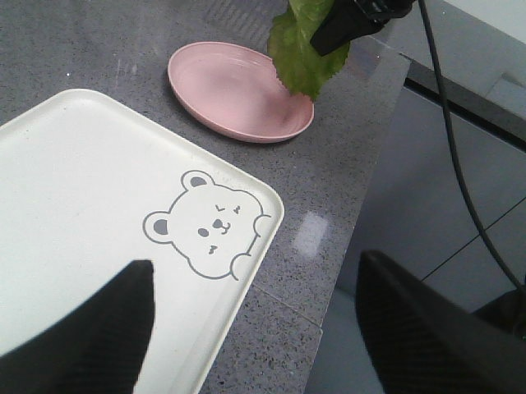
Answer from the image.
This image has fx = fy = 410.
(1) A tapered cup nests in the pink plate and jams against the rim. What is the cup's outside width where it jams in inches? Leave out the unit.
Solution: 7.2
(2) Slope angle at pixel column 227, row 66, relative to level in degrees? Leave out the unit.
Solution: 15
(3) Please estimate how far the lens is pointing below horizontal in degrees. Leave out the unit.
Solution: 45
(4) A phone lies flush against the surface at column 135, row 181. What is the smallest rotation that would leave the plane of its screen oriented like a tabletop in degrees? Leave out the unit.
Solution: 1
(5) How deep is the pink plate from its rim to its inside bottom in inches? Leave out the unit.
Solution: 0.8
